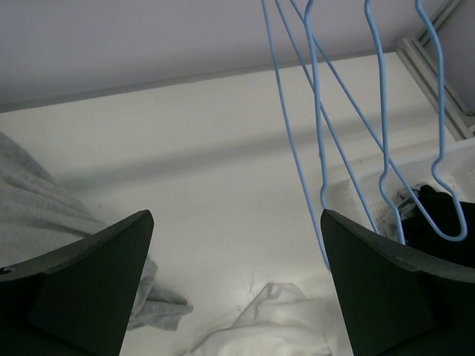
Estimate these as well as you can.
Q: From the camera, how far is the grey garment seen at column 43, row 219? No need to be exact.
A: 13in.
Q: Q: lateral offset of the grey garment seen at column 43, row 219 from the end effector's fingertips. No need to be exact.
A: Left 9in.
